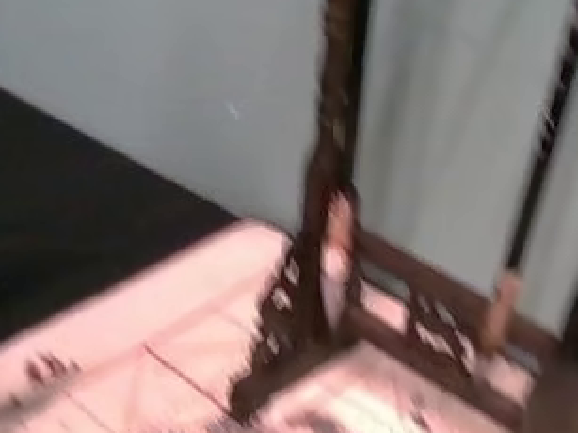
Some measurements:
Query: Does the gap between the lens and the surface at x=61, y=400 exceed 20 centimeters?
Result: yes
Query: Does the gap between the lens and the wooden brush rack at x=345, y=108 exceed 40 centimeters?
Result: no
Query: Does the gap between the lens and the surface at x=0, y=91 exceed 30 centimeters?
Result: yes
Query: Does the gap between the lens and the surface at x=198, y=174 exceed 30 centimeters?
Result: yes
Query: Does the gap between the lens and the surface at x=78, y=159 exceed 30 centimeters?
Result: yes
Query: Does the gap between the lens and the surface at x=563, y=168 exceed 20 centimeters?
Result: yes
